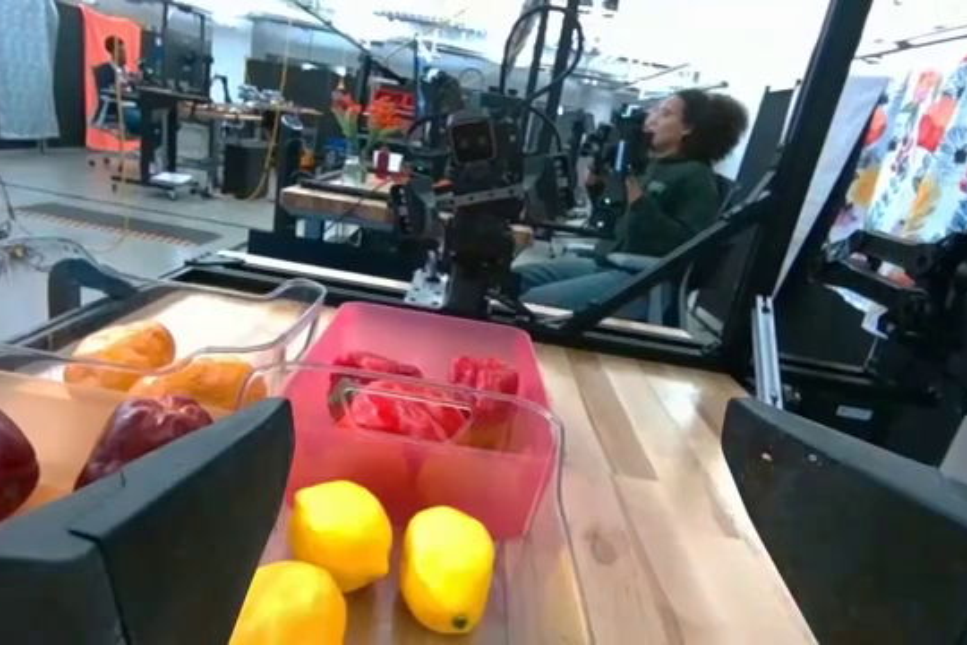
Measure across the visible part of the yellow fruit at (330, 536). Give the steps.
Real span ~ 5.1 cm
Opposite edges: (290, 536), (391, 536)
Span in the image = 391 - 290 = 101 px
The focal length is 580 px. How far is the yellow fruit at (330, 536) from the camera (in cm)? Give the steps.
Distance from the camera = focal length * real span / span in the image = 580 * 5.1 / 101 = 29.3 cm
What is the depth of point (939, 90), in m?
2.498
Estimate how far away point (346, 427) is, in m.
0.359
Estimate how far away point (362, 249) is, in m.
1.757
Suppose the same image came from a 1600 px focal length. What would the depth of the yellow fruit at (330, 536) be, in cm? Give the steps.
Distance from the camera = focal length * real span / span in the image = 1600 * 5.1 / 101 = 80.8 cm
